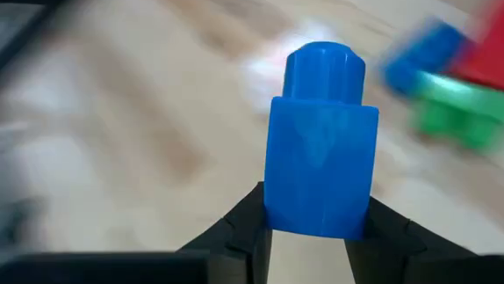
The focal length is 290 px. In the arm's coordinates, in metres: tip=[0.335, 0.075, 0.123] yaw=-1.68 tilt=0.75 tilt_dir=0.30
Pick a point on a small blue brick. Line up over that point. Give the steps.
Small blue brick: pixel (323, 149)
Spot straight below the gripper: (308, 194)
Gap right in the image: about 0.012 m
Gap up in the image: about 0.008 m
Image right, in the arm's axes = (cos(yaw), sin(yaw)) = (cos(-1.68), sin(-1.68)) = (-0.109, -0.994)
Image up, in the arm's axes = (-sin(yaw), cos(yaw)) = (0.994, -0.109)
Move = gap right * image right + gap up * image up = 0.012 * (-0.109, -0.994) + 0.008 * (0.994, -0.109) = (0.007, -0.013) m
New position = tip + move = (0.335, 0.075) + (0.007, -0.013) = (0.342, 0.062) m
Distance to move = sqrt(0.007^2 + (-0.013)^2) = 0.015 m
Already lined up (within 0.02 m)? 0.015 < 0.02, so yes
